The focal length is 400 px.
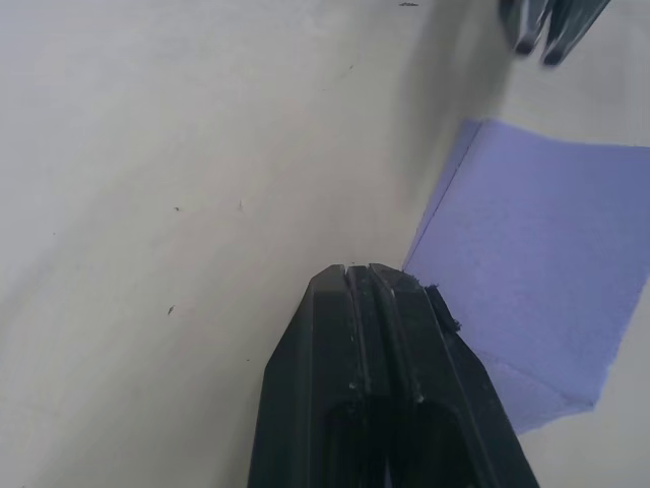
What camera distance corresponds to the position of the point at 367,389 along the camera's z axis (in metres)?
0.06

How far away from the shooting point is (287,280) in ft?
0.33

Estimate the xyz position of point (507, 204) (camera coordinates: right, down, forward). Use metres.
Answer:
(0.051, -0.011, 0.112)

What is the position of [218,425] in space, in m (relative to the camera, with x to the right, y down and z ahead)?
(-0.022, 0.038, 0.082)

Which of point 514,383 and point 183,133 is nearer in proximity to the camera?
point 514,383

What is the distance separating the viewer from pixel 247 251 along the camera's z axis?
4.07 inches

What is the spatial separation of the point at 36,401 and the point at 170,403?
0.095ft

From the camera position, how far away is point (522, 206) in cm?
11.2

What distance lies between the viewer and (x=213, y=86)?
134mm

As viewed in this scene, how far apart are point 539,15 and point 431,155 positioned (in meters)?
0.04

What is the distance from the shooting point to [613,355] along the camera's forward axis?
0.09 m

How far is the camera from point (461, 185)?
11.6 cm

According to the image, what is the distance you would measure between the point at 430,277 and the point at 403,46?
0.10m

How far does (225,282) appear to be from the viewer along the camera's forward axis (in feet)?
0.33

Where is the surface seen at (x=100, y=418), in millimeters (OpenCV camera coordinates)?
(-47, 37, 83)

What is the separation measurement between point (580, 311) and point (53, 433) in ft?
0.40

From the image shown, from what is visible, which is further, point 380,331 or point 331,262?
point 331,262

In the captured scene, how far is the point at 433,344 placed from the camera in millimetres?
63

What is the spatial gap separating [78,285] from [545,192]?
128 millimetres

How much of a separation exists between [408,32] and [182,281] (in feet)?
0.41
